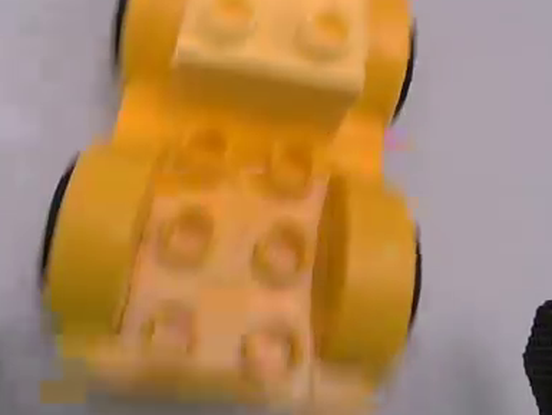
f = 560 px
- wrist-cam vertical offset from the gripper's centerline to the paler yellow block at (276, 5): 1.9 inches up.
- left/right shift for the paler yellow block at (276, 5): 0.1 inches to the right.
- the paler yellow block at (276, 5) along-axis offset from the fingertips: 1.2 inches.
